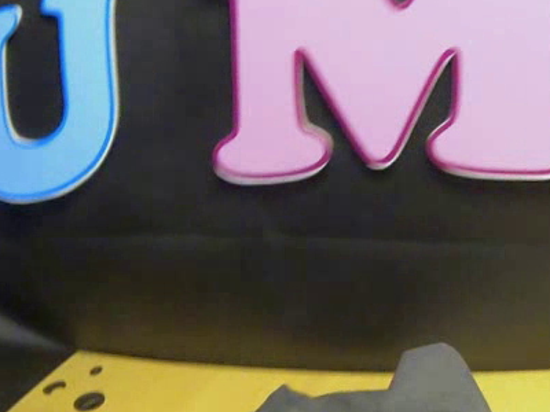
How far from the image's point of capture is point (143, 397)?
568 mm

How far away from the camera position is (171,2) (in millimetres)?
388

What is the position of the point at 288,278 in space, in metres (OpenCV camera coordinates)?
(0.014, 0.091, 0.492)

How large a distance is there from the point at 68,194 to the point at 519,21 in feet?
1.69

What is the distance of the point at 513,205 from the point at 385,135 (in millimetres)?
150

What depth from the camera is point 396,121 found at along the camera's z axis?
1.251 ft

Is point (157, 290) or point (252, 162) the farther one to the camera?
point (157, 290)

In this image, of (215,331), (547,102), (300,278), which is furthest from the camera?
(215,331)

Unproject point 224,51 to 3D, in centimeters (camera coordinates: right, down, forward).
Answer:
(-5.5, -16.5, 39.5)

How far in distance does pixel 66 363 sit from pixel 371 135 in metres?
0.68

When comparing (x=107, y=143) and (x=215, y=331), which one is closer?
(x=107, y=143)

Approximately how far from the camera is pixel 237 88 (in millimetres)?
405

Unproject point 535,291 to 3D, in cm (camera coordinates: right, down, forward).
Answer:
(29.0, 10.4, 42.3)

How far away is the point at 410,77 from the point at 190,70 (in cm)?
20.5

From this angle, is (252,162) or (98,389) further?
(98,389)

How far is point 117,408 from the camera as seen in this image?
0.55 meters

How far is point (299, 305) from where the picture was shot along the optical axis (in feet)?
1.67

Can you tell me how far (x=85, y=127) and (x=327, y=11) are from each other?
11.04 inches

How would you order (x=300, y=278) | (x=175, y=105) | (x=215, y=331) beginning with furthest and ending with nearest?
1. (x=215, y=331)
2. (x=300, y=278)
3. (x=175, y=105)

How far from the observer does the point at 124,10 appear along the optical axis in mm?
401

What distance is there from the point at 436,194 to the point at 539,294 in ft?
0.63

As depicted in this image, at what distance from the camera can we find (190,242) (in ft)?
1.62

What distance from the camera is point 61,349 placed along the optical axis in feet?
2.30
